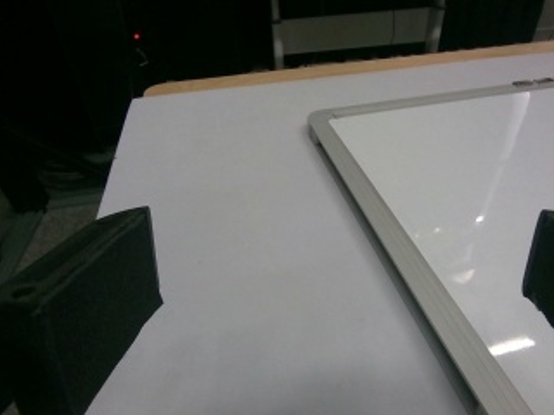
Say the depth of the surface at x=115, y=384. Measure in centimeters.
About 16.9 centimeters.

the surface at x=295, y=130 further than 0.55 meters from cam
Nope.

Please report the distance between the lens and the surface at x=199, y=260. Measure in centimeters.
About 22.4 centimeters.

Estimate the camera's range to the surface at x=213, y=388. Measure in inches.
About 6.4 inches.

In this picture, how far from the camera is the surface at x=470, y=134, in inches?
About 11.5 inches.

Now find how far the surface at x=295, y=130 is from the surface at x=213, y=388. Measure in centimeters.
About 23.2 centimeters.

